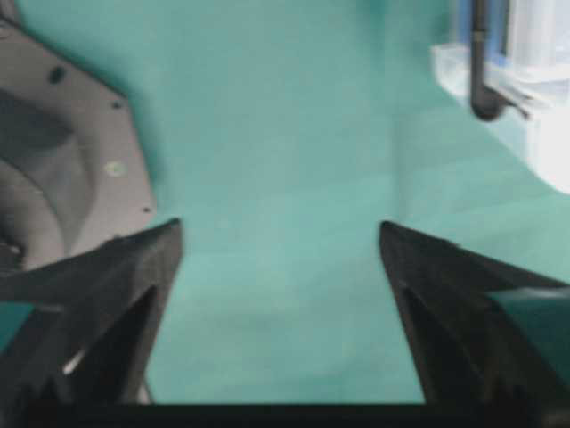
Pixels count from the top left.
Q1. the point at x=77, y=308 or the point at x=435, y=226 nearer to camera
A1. The point at x=77, y=308 is nearer.

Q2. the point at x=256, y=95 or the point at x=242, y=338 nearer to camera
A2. The point at x=256, y=95 is nearer.

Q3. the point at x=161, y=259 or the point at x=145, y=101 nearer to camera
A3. The point at x=161, y=259 is nearer.

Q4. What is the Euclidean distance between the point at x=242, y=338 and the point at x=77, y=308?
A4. It's about 41.3 cm.

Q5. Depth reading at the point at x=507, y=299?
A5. Maybe 9.7 cm.

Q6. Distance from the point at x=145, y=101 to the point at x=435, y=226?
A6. Close to 24.9 cm.

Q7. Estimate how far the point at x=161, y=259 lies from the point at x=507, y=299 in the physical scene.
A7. Roughly 8.4 cm.

